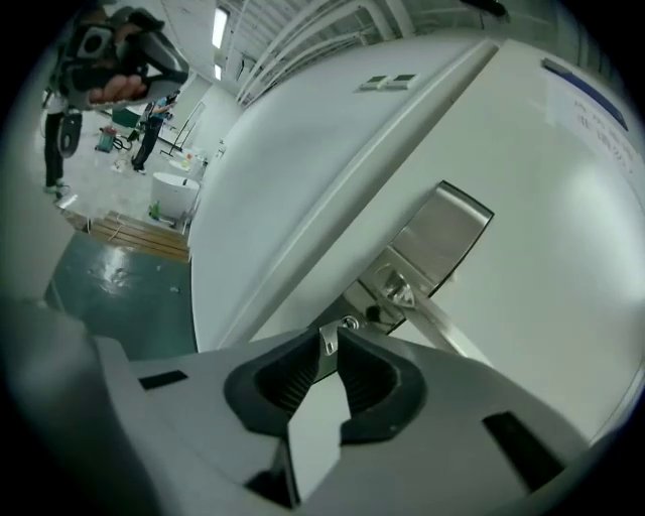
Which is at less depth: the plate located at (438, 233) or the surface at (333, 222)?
plate located at (438, 233)
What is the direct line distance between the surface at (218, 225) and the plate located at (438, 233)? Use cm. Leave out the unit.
103
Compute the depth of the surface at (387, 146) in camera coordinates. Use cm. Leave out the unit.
24
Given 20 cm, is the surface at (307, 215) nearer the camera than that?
no
